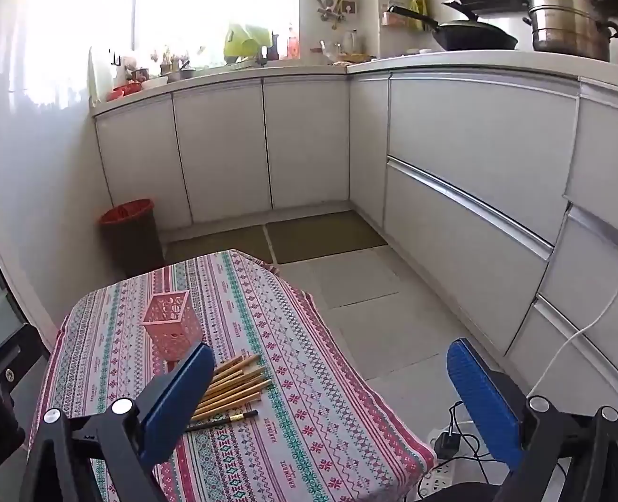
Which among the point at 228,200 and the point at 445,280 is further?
the point at 228,200

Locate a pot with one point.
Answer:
(569,22)

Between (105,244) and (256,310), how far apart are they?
0.951 m

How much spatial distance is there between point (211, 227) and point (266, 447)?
1.231 meters

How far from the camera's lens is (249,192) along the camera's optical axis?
135.4cm

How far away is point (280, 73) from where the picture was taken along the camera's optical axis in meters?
1.100

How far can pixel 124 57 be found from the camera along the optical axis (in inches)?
47.55

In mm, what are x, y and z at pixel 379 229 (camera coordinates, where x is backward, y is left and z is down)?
(-1251, -310, -96)

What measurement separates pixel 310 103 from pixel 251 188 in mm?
487

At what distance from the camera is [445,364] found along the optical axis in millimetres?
646

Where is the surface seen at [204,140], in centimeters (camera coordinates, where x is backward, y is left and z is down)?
(-117.6, 47.3, -49.2)

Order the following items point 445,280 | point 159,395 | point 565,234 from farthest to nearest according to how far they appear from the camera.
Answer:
point 445,280, point 565,234, point 159,395

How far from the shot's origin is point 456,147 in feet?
2.086

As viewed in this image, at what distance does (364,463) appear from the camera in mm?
266

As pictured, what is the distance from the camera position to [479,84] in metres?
0.484

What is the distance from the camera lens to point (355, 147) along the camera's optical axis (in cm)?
129.3

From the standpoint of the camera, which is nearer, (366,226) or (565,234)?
(565,234)

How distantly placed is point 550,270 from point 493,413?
54.3 centimetres

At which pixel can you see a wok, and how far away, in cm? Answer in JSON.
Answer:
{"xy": [473, 39], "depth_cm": 65.8}
